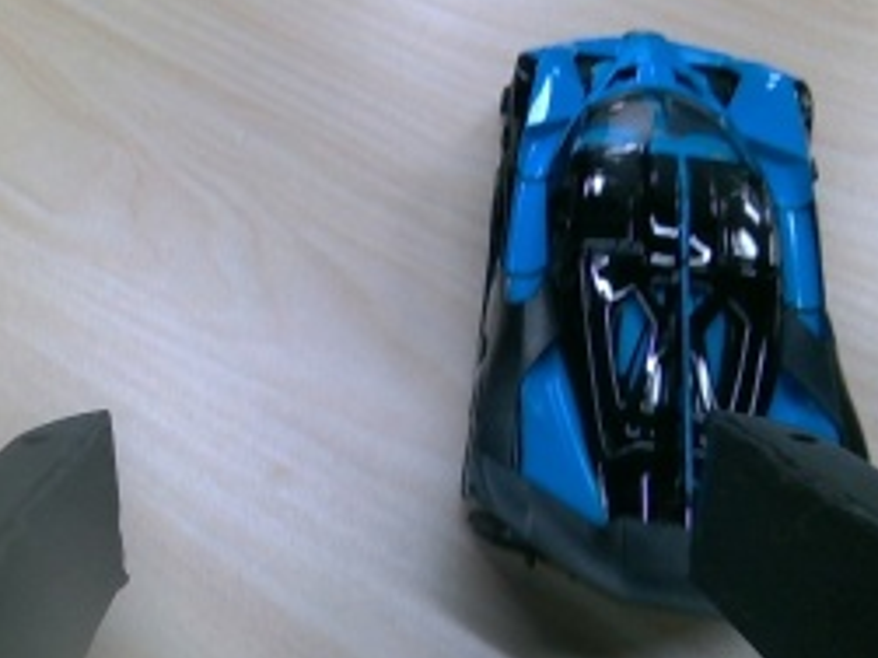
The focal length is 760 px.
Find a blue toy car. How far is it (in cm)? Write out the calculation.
Pixel: (655, 313)
Edges: (484, 301), (829, 337)
Size in pixels = sqrt((829 - 484)^2 + (337 - 301)^2) = 347 px
Real size ≈ 6.2 cm
Depth = focal length * real size / size in pixels = 760 * 6.2 / 347 = 13.6 cm
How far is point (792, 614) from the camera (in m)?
0.08
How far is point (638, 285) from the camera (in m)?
0.14
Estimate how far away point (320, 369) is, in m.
0.17
